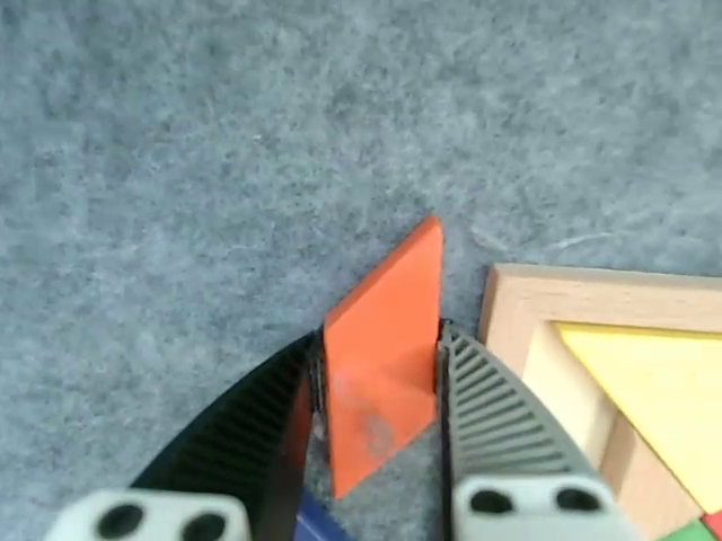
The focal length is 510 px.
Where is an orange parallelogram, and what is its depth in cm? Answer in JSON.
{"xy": [381, 331], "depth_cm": 11.3}
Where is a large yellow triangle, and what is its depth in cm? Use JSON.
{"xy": [660, 377], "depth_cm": 11.4}
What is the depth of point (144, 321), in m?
0.120
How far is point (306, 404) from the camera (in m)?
0.111
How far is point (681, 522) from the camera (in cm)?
12.9
